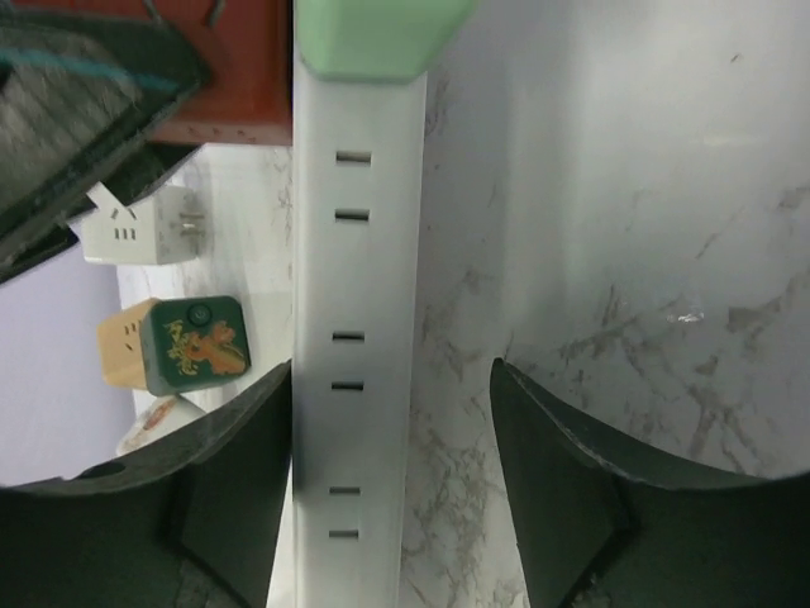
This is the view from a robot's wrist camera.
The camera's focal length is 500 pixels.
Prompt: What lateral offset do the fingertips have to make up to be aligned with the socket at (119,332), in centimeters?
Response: left by 22.0 cm

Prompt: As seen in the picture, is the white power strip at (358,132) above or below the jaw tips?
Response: above

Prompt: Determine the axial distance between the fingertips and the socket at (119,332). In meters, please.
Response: 0.155 m

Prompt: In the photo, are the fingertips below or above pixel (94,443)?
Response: above

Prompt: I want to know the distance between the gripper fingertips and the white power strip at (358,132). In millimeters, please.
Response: 72 mm

